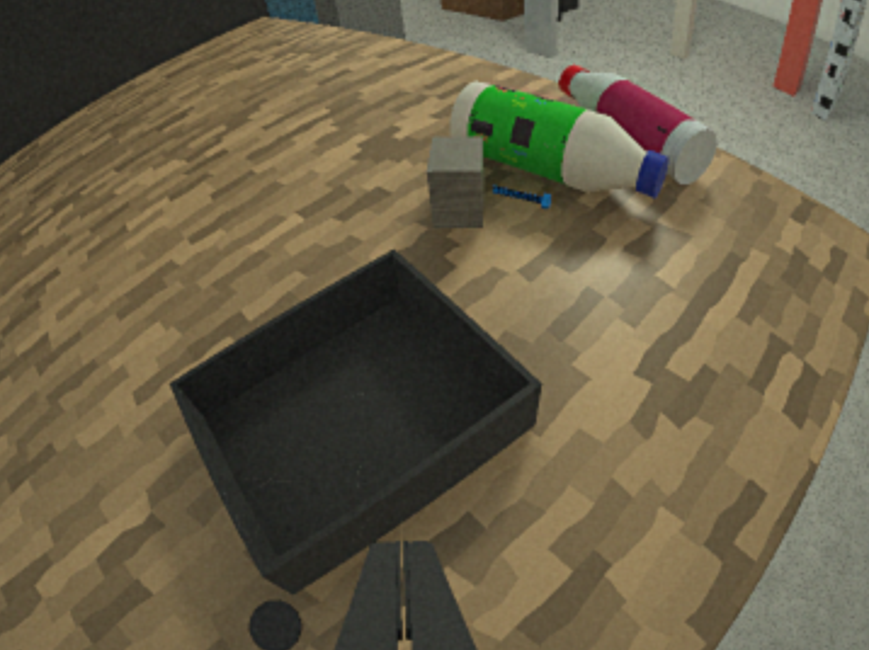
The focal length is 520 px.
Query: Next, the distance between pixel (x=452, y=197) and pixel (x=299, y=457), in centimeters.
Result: 18.1 centimeters
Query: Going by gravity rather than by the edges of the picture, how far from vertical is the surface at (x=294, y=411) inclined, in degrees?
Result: 90 deg
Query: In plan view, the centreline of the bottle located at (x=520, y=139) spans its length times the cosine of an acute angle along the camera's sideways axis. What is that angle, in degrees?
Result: 37 deg
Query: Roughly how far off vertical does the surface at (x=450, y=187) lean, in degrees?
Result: 0 deg
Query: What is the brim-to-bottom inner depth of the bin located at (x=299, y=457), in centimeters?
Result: 3.3 centimeters
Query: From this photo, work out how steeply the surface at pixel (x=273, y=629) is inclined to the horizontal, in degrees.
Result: 0 deg
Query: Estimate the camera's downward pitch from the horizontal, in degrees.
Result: 50 deg
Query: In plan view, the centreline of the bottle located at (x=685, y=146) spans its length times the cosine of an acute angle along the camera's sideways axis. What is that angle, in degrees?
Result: 63 deg
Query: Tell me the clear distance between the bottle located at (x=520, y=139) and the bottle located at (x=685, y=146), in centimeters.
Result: 1.6 centimeters
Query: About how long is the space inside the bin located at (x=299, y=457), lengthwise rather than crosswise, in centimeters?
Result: 12.9 centimeters
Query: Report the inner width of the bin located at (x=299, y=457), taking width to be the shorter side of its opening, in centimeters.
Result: 10.5 centimeters
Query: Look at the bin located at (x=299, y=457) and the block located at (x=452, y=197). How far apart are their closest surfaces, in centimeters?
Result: 6.1 centimeters
